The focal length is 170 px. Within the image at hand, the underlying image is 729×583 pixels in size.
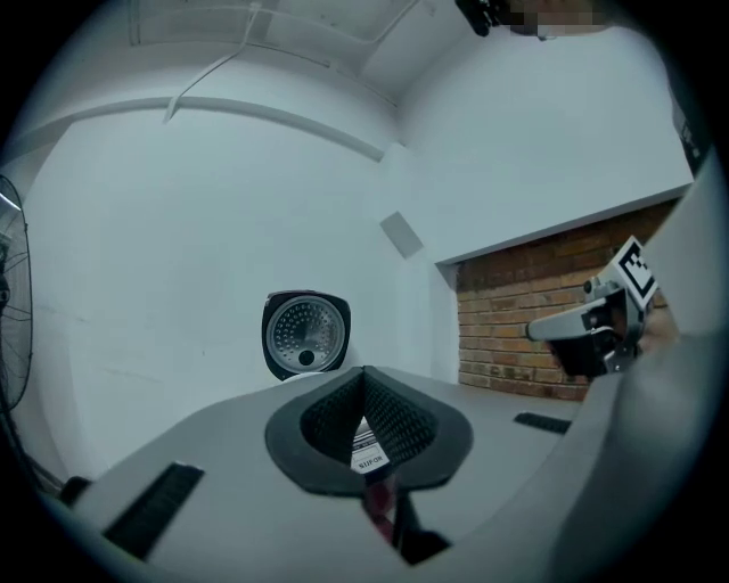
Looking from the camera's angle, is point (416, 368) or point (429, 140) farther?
point (429, 140)

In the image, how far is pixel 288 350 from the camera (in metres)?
0.450

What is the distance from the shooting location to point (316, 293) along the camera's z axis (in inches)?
19.35

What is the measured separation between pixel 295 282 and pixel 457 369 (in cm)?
86.5

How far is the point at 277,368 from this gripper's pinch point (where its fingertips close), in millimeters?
428

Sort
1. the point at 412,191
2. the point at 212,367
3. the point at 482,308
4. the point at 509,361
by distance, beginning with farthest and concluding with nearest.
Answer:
the point at 412,191 → the point at 482,308 → the point at 509,361 → the point at 212,367

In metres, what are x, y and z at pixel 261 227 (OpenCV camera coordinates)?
(-0.378, -0.224, 0.565)

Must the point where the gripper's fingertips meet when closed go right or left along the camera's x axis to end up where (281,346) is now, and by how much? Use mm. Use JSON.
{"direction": "left", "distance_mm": 235}

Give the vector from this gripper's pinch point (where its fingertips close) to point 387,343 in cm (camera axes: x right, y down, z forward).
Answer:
(10.6, 20.6, 65.7)

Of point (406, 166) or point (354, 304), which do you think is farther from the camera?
point (406, 166)

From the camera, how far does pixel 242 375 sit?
0.457m

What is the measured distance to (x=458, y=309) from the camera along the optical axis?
81.6 centimetres

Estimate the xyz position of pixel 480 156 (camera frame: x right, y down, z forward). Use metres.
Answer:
(0.533, -0.597, 0.578)

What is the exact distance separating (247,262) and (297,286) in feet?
0.647

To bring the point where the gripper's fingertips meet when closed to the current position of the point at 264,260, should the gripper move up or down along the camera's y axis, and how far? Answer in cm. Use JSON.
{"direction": "up", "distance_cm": 15.0}

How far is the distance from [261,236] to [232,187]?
0.246m

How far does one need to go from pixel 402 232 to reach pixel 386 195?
0.811 feet

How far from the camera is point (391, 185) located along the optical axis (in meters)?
0.846

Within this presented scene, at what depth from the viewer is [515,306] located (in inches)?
22.73

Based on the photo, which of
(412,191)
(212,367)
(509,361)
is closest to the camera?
(212,367)

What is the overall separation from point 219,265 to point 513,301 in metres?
1.126

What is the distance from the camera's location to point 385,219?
81.4cm

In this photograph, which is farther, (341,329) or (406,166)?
(406,166)

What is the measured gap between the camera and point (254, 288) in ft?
1.731

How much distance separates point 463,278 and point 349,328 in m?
0.649

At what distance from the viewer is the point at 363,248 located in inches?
31.04

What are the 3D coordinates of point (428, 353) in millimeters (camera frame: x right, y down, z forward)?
(291, 294, 706)
